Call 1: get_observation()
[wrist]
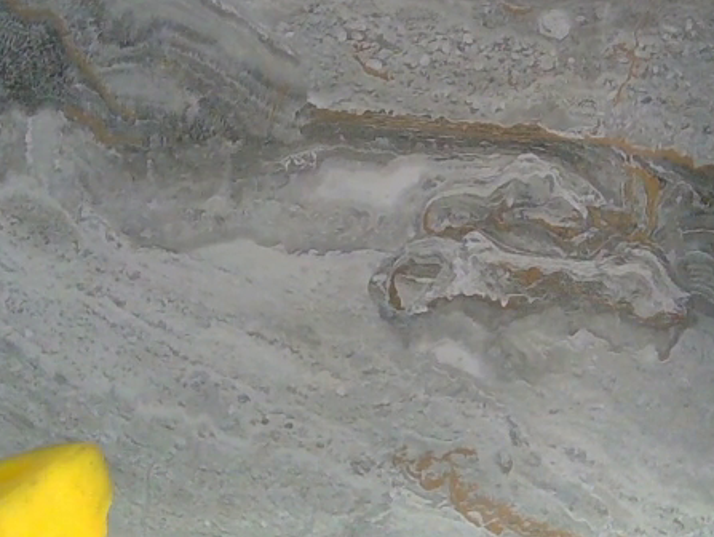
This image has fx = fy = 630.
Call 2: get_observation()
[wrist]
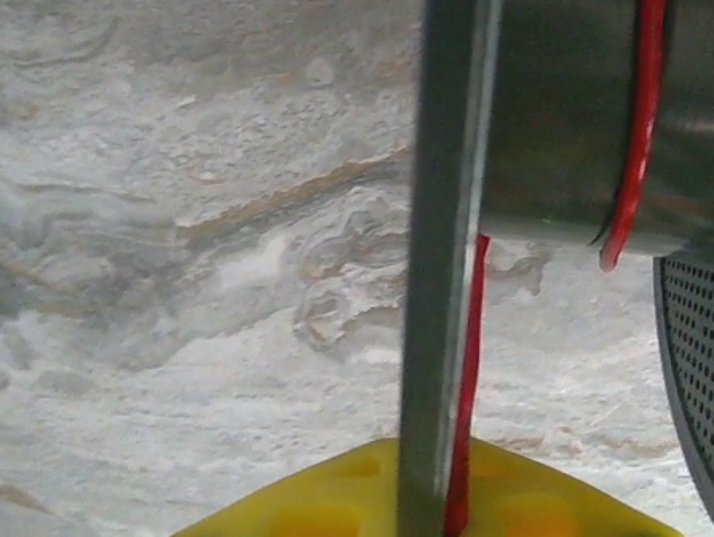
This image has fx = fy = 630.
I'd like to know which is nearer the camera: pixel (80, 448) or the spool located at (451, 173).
the spool located at (451, 173)
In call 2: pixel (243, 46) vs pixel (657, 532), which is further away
pixel (243, 46)
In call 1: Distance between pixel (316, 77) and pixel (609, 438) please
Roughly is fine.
155 mm
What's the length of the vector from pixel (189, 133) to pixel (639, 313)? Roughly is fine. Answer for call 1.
162 mm
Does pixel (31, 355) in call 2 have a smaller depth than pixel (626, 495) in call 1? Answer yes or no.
no
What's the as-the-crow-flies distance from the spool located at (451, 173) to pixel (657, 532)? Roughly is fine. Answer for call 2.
45 mm
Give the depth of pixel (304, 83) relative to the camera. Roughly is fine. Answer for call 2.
230 mm
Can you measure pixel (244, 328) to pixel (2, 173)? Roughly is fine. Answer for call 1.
99 mm
